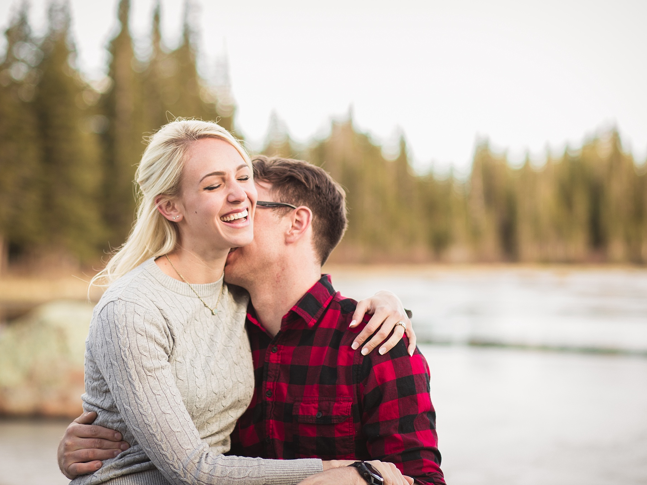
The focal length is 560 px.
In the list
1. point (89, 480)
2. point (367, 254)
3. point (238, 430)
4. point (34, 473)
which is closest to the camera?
point (89, 480)

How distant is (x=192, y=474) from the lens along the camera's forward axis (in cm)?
206

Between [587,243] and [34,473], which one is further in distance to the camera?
[587,243]

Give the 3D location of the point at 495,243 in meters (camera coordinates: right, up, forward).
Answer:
(17.27, -0.11, 56.67)

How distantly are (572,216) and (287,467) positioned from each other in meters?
56.2

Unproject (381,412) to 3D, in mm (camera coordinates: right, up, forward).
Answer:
(250, -737, 2436)

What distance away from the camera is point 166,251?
260cm

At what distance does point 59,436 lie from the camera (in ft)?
24.3

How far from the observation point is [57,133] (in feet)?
92.0

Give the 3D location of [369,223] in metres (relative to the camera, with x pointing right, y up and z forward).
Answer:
(4.11, 1.73, 50.57)

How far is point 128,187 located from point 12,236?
7128mm

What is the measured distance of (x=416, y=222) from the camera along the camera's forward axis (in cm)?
5518

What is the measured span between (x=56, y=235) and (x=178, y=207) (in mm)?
27990

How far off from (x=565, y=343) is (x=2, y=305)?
21.1 meters

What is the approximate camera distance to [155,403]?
6.71 ft

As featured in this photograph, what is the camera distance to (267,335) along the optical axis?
292 cm

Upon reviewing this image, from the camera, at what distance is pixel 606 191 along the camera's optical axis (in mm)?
50533

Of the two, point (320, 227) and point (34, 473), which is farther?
point (34, 473)

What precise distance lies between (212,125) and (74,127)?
95.0ft

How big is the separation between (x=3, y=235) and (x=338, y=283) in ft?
56.3

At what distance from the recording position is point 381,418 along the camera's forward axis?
2436 mm

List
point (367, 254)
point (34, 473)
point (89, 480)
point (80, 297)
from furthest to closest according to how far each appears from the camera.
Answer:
point (367, 254)
point (80, 297)
point (34, 473)
point (89, 480)

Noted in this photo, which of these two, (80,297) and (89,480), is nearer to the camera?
(89,480)
